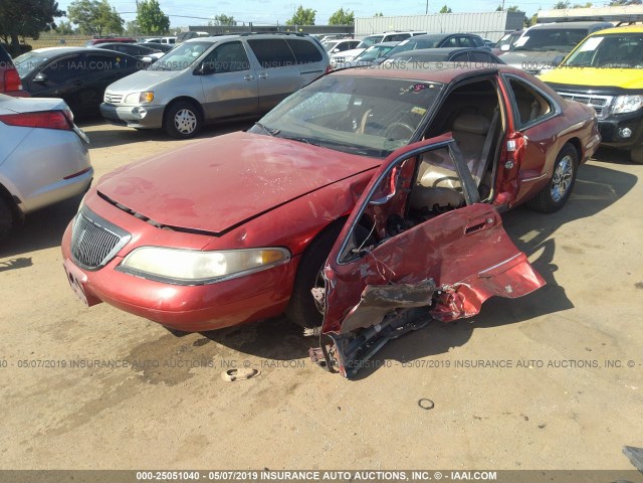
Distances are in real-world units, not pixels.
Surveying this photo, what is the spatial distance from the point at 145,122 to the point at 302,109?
5.38 m

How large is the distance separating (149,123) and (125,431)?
23.2 feet

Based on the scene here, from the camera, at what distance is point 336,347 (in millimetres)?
2553

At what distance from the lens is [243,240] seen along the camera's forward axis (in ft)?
8.12

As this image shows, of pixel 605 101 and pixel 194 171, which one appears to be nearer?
pixel 194 171

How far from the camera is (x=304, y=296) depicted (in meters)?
2.76

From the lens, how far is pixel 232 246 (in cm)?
246

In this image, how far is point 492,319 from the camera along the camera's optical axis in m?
3.19

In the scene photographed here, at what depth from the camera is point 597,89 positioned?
6559 mm

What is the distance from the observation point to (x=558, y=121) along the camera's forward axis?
177 inches

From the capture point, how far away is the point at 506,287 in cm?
305

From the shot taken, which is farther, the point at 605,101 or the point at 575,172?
the point at 605,101

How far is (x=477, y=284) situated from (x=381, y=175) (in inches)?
37.2

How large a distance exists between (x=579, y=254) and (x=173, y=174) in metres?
3.32

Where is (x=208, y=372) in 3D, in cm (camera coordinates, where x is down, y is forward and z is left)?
(74, 277, 64)

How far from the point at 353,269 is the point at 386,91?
1.74m

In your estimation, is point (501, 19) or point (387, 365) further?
point (501, 19)

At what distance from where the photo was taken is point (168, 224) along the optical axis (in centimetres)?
256

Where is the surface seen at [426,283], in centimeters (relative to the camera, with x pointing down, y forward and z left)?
(24, 282, -61)

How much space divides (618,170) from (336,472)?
6.13 meters

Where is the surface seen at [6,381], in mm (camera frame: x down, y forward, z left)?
(778, 2711, 1749)

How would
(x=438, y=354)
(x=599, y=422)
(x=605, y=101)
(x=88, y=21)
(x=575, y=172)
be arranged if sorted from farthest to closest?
(x=88, y=21) > (x=605, y=101) > (x=575, y=172) > (x=438, y=354) > (x=599, y=422)

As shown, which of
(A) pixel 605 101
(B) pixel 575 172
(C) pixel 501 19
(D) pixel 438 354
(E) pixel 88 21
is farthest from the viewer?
(E) pixel 88 21
